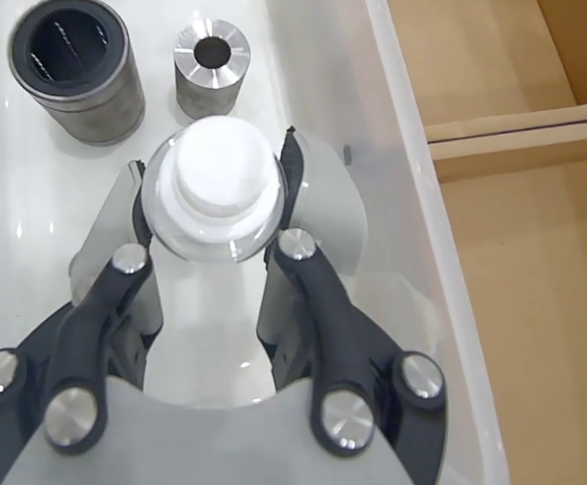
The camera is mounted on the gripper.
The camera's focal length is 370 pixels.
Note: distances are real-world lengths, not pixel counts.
A straight line from the spot at x=137, y=130 to the spot at x=313, y=121 would be 10.4 cm long.
The range from the camera to the spot at x=313, y=121 is 20.6 cm.
By my estimate, the spot at x=529, y=346 is 26.1 cm from the camera.
Of the two, the spot at x=460, y=371 and the spot at x=0, y=111, the one nearest the camera is the spot at x=460, y=371.
By my estimate, the spot at x=137, y=130 is 20.0 cm from the camera.
